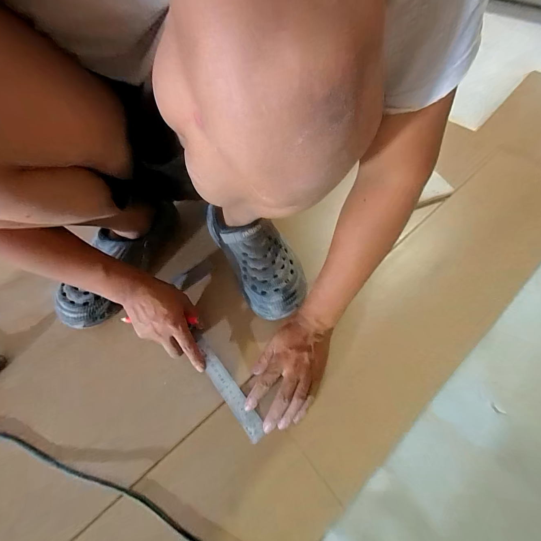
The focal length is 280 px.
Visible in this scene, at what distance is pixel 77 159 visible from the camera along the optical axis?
233 millimetres

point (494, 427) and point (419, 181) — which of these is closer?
point (419, 181)

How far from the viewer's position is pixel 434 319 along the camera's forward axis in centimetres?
50.6

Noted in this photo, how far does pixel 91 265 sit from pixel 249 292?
24.4cm

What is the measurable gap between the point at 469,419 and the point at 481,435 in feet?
0.08

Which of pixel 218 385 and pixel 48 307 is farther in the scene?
pixel 48 307

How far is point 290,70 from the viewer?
11.4 cm

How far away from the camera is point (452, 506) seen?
39.5 cm

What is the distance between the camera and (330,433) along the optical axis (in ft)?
1.37

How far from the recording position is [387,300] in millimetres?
530

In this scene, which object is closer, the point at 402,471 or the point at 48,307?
the point at 402,471

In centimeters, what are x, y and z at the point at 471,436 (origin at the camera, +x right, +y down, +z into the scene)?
(29.9, 24.7, 42.9)

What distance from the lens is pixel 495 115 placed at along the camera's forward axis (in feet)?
2.76

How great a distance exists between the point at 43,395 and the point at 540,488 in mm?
766

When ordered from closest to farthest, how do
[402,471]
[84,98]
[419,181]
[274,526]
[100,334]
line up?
[84,98] → [419,181] → [274,526] → [402,471] → [100,334]

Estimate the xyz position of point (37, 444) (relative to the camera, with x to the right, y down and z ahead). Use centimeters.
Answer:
(-35.7, 26.6, 41.8)

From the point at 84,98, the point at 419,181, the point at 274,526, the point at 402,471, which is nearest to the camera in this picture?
the point at 84,98

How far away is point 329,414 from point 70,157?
0.46 meters

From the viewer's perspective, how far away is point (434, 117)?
263mm

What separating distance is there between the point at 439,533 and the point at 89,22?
2.175 feet

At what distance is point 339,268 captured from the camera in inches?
15.44

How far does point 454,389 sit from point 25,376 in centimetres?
73.0

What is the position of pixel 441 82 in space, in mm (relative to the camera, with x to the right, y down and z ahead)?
(132, -145, 214)
